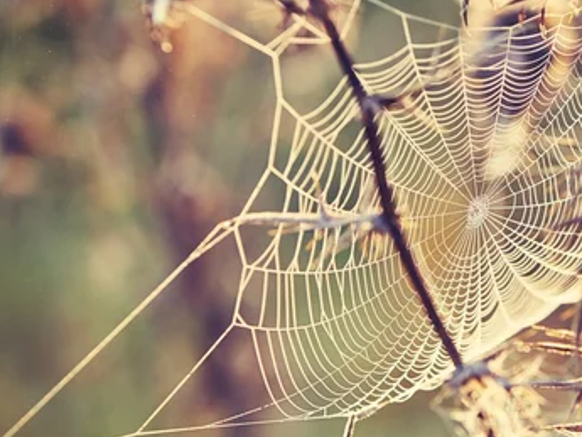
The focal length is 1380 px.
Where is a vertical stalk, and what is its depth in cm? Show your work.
Position in the image: (388, 194)
Endpoints: (324, 16), (456, 366)
Apparent size = √((456 − 324)² + (366 − 16)²) = 374 px
True size ≈ 8.2 cm
Depth = focal length × true size / apparent size = 1380 × 8.2 / 374 = 30.3 cm
